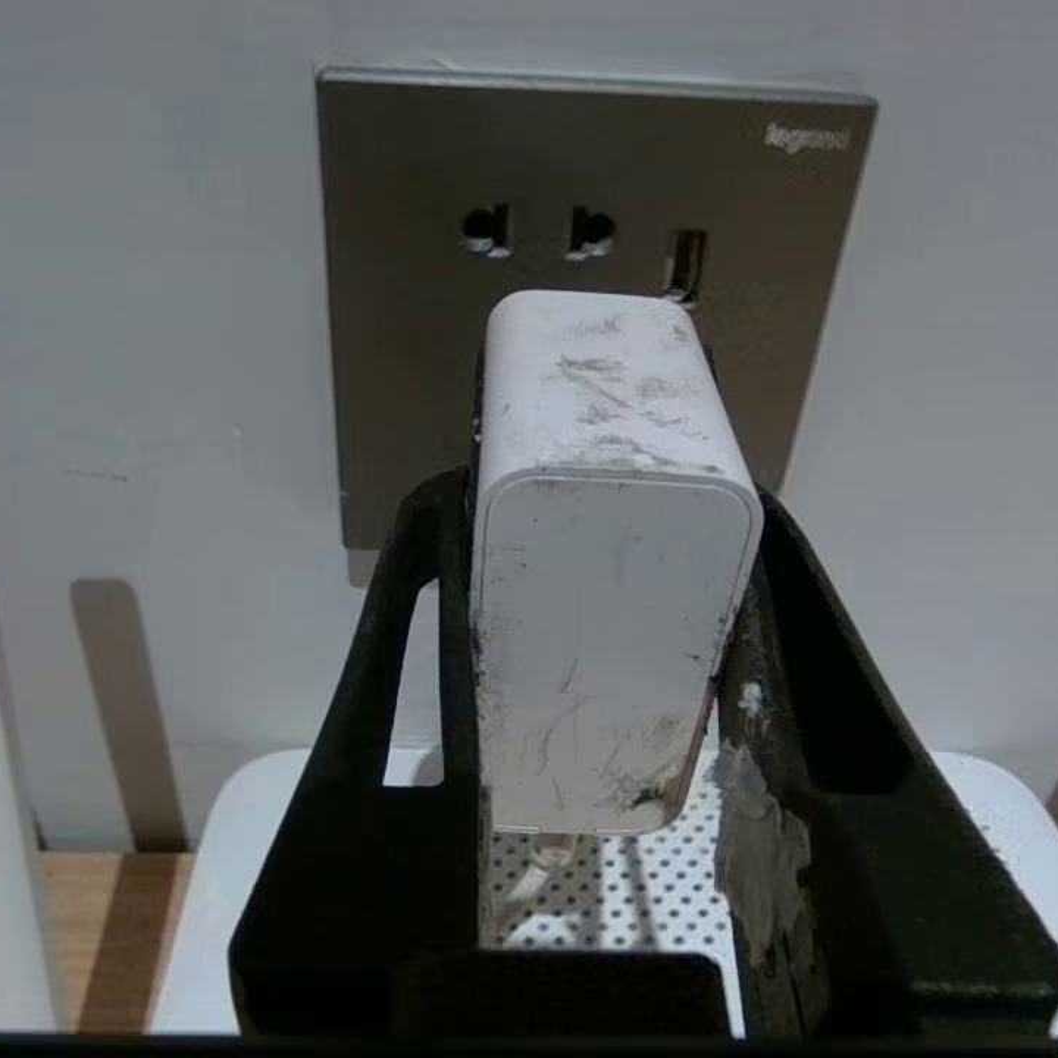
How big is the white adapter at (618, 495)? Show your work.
Real size ≈ 6.9 cm
Edge pixels: (604, 833), (627, 295)
Apparent size = √((627 − 604)² + (833 − 295)²) = 538 px
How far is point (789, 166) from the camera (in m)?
0.162
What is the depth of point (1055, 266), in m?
0.187
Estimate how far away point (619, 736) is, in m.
0.114
